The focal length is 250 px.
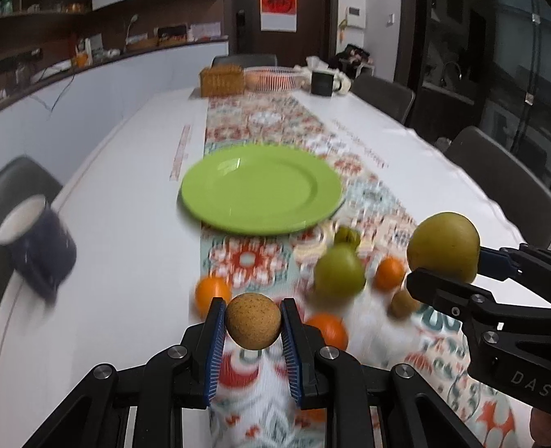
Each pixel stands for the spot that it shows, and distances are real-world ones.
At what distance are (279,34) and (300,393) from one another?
2561 mm

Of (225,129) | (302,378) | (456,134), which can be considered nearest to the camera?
(302,378)

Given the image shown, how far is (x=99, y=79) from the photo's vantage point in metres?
1.153

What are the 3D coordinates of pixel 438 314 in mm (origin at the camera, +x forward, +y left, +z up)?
(214, -176, -91)

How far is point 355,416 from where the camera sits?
0.153ft

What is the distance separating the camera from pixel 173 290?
225mm

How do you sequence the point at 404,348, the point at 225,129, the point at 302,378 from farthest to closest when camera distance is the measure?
the point at 225,129 → the point at 404,348 → the point at 302,378

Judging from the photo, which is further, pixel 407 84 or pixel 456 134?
pixel 456 134

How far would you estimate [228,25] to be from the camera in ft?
5.237

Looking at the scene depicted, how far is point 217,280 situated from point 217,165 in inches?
8.94

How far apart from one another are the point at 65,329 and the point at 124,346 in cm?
7.9

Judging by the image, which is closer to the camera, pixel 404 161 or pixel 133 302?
pixel 133 302

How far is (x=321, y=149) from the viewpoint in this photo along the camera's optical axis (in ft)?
1.560

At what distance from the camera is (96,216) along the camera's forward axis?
30.4 centimetres

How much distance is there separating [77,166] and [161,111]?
0.739 m

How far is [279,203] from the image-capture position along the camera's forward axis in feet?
1.078

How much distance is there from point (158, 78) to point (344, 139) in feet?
5.589

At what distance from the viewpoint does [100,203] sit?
328 millimetres

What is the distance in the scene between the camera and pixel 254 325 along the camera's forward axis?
99 mm

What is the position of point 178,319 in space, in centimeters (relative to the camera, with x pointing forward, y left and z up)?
(20.2, 8.6, -8.5)

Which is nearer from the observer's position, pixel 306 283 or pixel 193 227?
pixel 306 283

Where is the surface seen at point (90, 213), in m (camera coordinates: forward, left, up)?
(0.309, 0.280, 0.021)

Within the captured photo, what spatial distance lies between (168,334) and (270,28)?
2498mm
